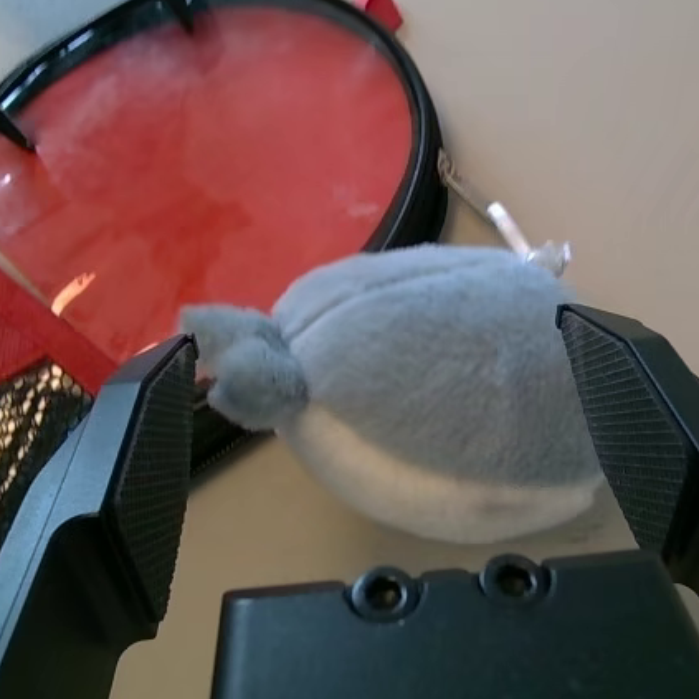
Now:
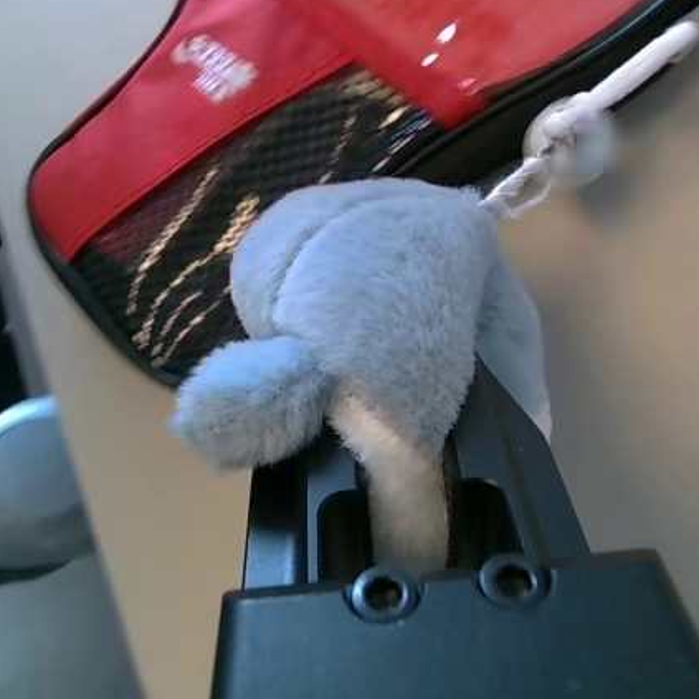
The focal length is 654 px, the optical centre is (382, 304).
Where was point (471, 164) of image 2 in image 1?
hidden
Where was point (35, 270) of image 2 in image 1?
out of view
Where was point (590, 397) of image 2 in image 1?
hidden
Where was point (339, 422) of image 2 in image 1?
moved
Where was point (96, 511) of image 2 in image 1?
out of view
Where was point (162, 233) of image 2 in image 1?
out of view
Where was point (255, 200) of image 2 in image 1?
out of view
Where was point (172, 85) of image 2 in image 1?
out of view
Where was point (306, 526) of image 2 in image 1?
on the gripper
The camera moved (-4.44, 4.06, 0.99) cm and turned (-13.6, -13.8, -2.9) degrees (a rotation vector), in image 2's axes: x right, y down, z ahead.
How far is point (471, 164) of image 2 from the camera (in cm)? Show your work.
Same point in image 1: hidden, so can't triangulate
Depth by eye ~ 20.3 cm
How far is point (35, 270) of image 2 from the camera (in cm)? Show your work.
Same point in image 1: out of view, so can't triangulate
Depth by eye ~ 28.2 cm
